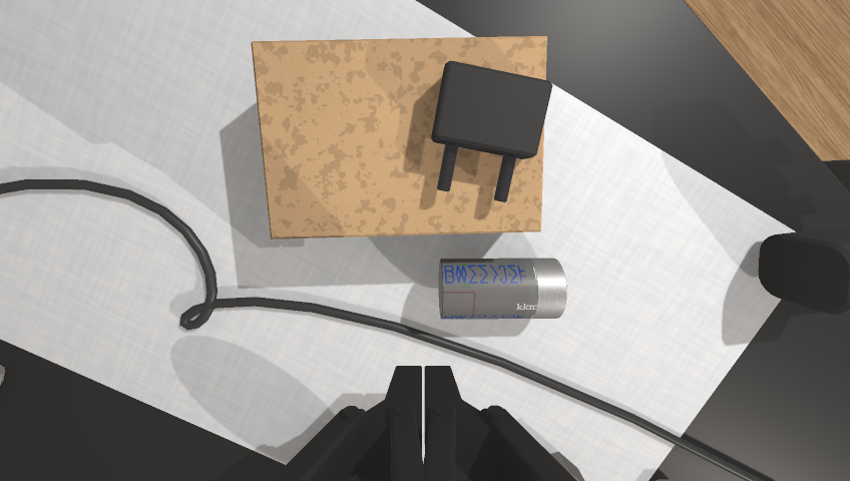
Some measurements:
> Relative to the fingertips, is the plug at pixel [488, 118] or the battery at pixel [501, 289] nearer?
the battery
> Is point [187, 147] on the gripper's right or left side?
My answer: left.
> The gripper tips — how far from point [625, 298]? Roughly is fine.
11 cm away.
> Quick one: gripper-relative move to the box at pixel [380, 141], all three components? Roughly is fine.
1 cm left, 9 cm up and 0 cm back.
> How far should the end effector advance along its axis to be level with the charger at pixel [808, 269]? Roughly is fine.
Estimated 2 cm.
> The charger at pixel [808, 269]: lateral and vertical shift needed to align the TCP? Roughly is fine.
16 cm right and 4 cm up should do it.
> What's the left/right, up/down, in/out move that gets the jaws onto point [444, 24]? Roughly is fine.
Move 1 cm right, 14 cm up and 4 cm forward.
> Per the end effector's camera, does it need to go up or down to point at point [187, 147]?
Needs to go up.
